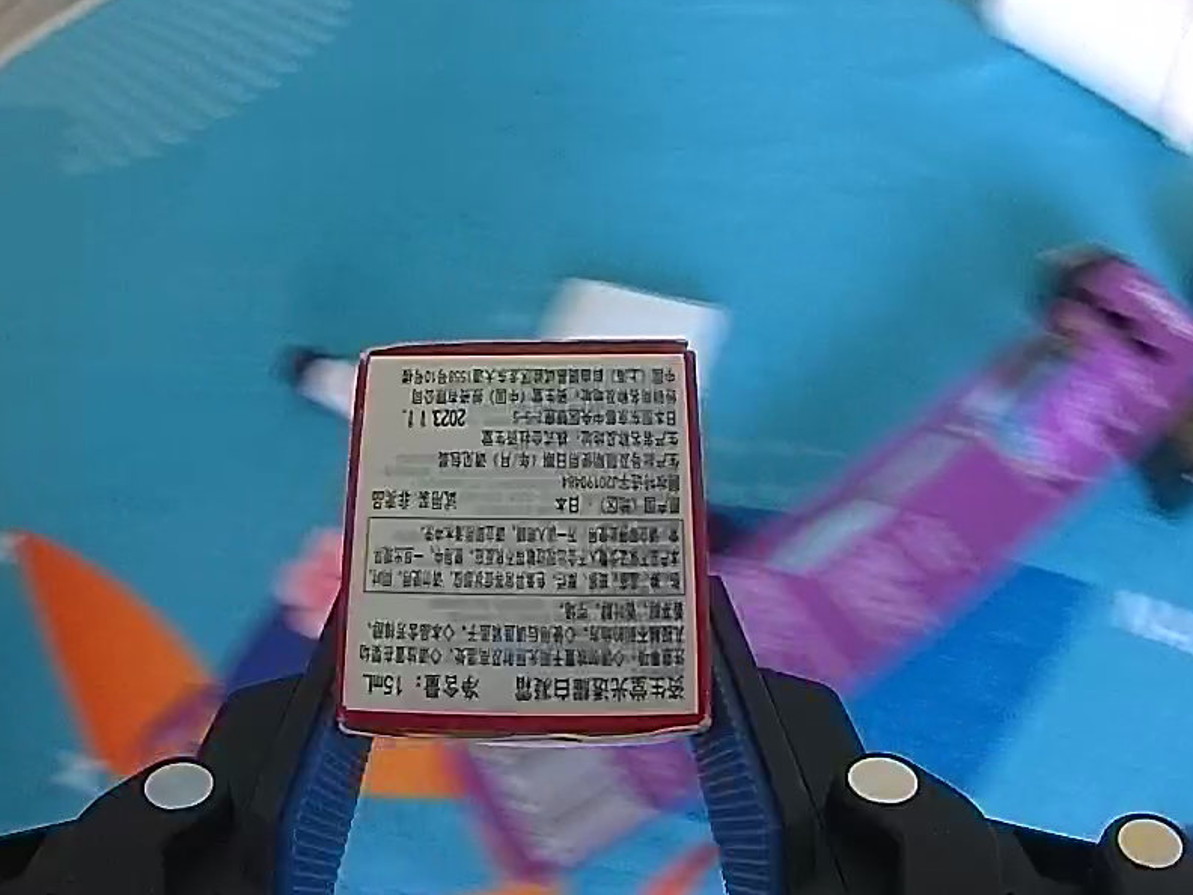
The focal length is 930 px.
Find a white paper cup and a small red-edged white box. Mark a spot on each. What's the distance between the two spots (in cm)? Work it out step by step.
White paper cup: pixel (1148, 29), depth ≈ 24.9 cm
Small red-edged white box: pixel (520, 540), depth ≈ 9.8 cm
Gap across the image ≈ 25.5 cm
Depth gap = 24.9 − 9.8 = 15.1 cm
Straight-line distance = √(gap across the image² + depth gap²) = √(25.5² + 15.1²) = 29.6 cm
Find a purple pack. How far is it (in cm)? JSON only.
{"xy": [847, 580], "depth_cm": 20.3}
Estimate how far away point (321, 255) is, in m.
0.311
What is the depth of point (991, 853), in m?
0.062
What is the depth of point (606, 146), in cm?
31.8
